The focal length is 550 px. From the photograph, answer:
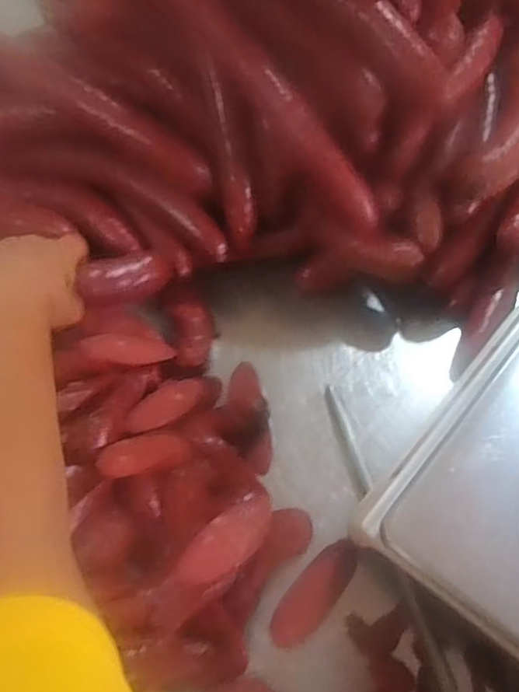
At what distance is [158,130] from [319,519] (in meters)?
0.37

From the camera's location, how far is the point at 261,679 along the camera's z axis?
38.4 cm

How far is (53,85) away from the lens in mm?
530

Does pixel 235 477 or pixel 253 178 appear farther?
pixel 253 178

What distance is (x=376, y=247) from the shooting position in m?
0.49

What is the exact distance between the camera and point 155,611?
36.2cm

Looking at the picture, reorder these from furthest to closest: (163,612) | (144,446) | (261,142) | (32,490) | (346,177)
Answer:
(261,142)
(346,177)
(144,446)
(163,612)
(32,490)

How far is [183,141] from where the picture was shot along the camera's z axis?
532 mm

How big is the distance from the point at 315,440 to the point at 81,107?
35.1 cm

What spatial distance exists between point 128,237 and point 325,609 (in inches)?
15.03

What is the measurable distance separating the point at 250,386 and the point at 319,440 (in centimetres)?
7.8

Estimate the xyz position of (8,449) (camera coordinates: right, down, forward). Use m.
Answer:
(-0.120, 0.052, 0.274)

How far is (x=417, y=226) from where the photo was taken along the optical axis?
1.645ft

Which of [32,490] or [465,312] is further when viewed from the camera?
[465,312]

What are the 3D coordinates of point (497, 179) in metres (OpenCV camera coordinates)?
(0.193, -0.131, 0.452)

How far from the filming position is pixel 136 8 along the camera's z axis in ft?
1.70

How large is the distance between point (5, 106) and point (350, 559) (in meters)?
0.51

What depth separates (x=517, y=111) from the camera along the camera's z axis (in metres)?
0.48

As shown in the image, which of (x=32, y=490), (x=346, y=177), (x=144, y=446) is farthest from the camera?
(x=346, y=177)

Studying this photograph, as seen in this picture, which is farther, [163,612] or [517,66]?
[517,66]

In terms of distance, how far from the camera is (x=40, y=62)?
531 mm

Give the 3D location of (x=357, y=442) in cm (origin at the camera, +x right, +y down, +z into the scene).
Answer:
(8.6, 8.6, 46.8)

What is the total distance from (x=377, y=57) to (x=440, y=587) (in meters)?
0.39
